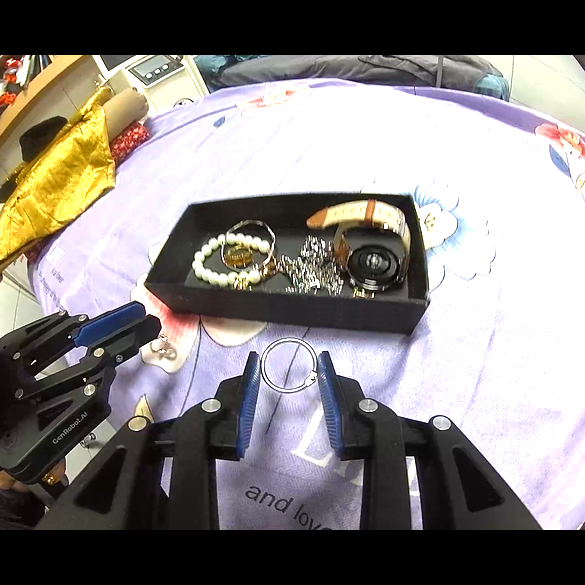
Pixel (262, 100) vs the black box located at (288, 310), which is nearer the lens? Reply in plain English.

The black box located at (288, 310) is the nearer one.

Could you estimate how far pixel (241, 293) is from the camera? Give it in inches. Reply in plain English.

I'd say 5.8 inches.

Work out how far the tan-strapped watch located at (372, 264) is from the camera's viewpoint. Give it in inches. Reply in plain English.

7.0 inches or so.

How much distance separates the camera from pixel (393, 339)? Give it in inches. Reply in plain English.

About 6.1 inches from the camera.

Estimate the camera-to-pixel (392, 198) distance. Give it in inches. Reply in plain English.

6.6 inches.

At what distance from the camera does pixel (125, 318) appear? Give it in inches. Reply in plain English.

5.9 inches or so.

